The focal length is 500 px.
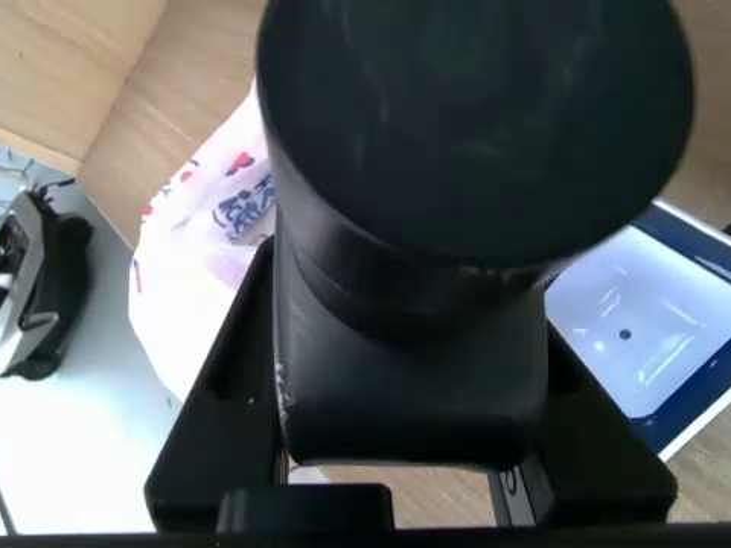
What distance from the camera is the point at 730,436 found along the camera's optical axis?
23.5 centimetres

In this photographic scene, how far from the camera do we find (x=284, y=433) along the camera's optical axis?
0.233 feet

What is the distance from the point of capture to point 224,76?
18.35 inches

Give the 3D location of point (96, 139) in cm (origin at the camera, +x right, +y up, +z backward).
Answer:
(-32.8, 16.5, -58.1)

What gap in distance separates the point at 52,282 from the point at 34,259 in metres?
0.104

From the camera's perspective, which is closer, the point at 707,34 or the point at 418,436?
the point at 418,436

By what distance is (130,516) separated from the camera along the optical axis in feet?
4.916

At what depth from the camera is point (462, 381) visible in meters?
0.068

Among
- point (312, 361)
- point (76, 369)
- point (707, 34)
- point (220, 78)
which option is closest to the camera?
point (312, 361)

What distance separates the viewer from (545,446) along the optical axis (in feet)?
0.251

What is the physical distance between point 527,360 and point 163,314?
0.999 ft

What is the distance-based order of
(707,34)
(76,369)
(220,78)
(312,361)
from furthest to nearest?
1. (76,369)
2. (220,78)
3. (707,34)
4. (312,361)

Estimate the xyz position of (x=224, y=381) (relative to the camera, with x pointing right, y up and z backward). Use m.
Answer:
(-0.025, -0.019, -0.085)

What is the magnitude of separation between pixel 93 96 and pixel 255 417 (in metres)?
0.624

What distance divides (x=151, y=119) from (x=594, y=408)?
55.4cm

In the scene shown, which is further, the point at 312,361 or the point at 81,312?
the point at 81,312

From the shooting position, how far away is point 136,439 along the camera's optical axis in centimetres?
154.8

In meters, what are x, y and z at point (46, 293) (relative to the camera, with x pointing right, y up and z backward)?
(-1.188, -0.071, -1.758)

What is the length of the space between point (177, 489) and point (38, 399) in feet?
7.608

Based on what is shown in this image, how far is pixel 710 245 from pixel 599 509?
0.581 feet

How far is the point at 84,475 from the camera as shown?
166.0 centimetres

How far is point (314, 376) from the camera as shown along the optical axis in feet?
0.221

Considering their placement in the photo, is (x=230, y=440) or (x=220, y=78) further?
(x=220, y=78)
